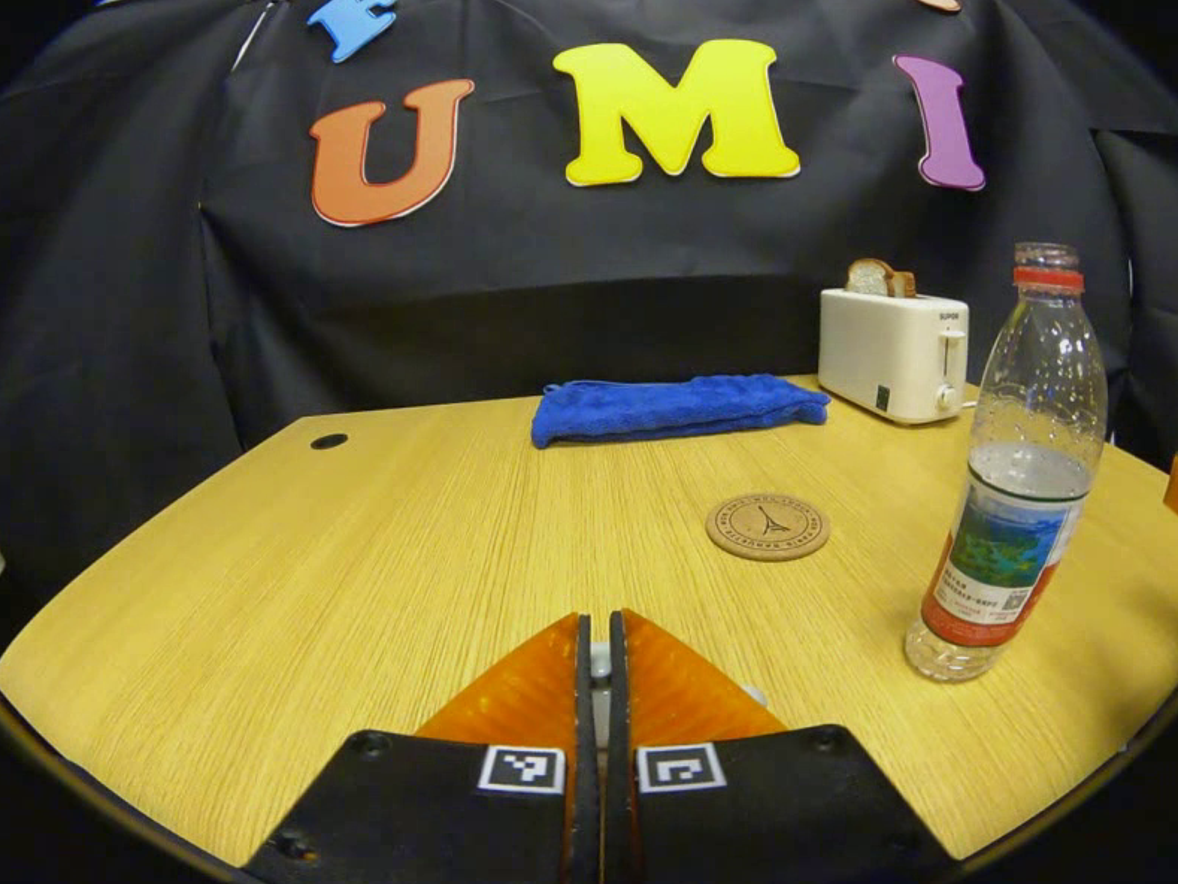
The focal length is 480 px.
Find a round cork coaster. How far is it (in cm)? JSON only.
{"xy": [766, 529], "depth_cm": 30.7}
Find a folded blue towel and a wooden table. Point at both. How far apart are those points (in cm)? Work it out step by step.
Folded blue towel: at (674, 409), depth: about 49.9 cm
Wooden table: at (368, 551), depth: about 30.7 cm
Difference in the image plane: about 27.5 cm
Depth difference = 49.9 - 30.7 = 19.2 cm
Total distance = sqrt(difference in the image plane^2 + depth difference^2) = sqrt(27.5^2 + 19.2^2) = 33.5 cm
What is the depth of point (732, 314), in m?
0.629
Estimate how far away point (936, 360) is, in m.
0.422
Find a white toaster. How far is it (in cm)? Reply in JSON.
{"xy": [893, 351], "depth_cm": 44.1}
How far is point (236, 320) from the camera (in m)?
0.647
